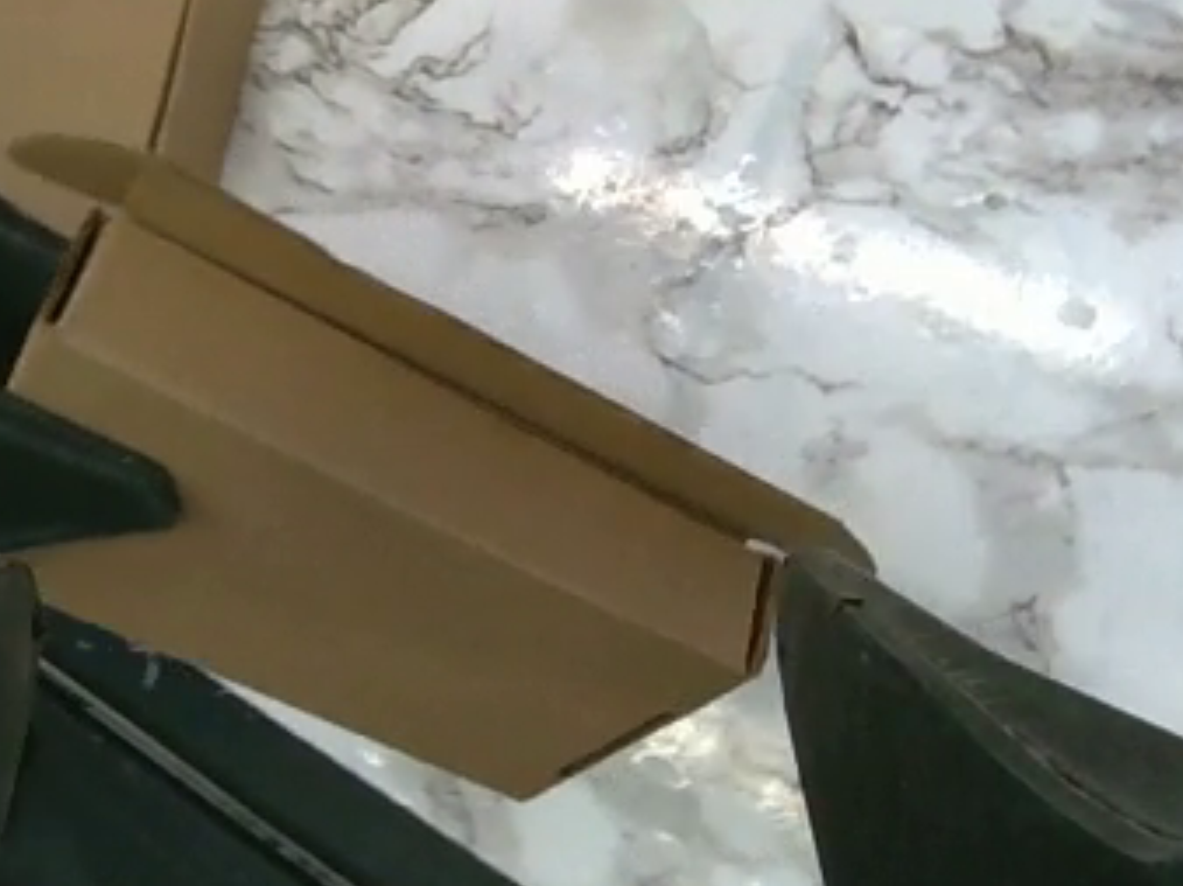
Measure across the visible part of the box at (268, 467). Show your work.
Physical span ≈ 12.8 cm
Endpoints: (31, 340), (706, 703)
Span in pixels = sqrt((706 - 31)^2 + (703 - 340)^2) = 766 px
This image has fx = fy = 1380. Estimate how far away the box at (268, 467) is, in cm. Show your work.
Depth = focal length * physical span / span in pixels = 1380 * 12.8 / 766 = 23.1 cm
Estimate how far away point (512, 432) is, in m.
0.225
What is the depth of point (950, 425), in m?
0.333
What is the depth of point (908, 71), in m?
0.347
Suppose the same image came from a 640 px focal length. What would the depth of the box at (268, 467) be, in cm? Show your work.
Depth = focal length * physical span / span in pixels = 640 * 12.8 / 766 = 10.7 cm
